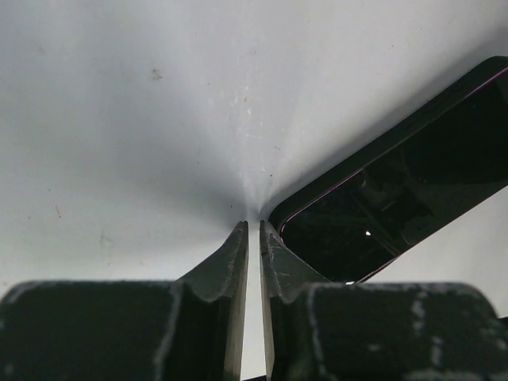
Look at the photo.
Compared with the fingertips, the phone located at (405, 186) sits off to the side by 0.08 m right.
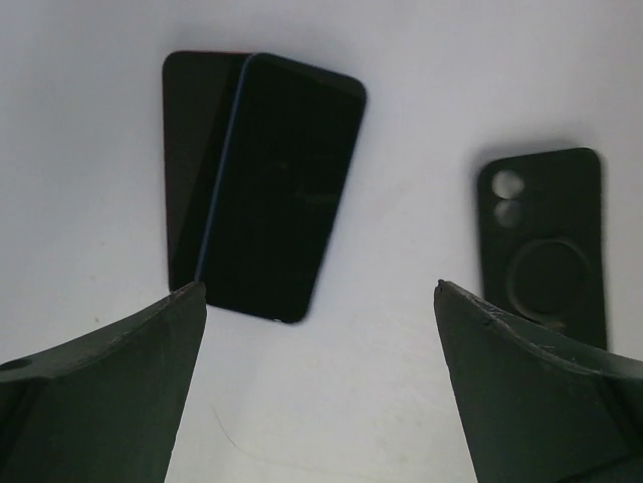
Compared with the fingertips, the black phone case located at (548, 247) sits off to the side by 0.14 m right.
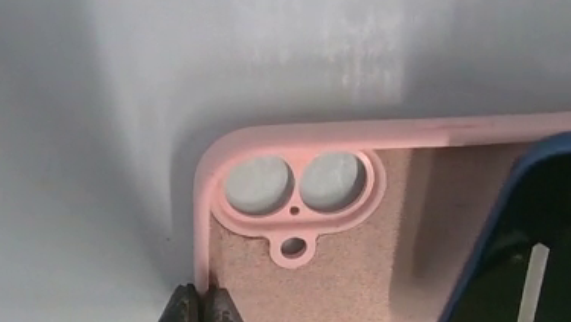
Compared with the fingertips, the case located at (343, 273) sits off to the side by 0.04 m right.
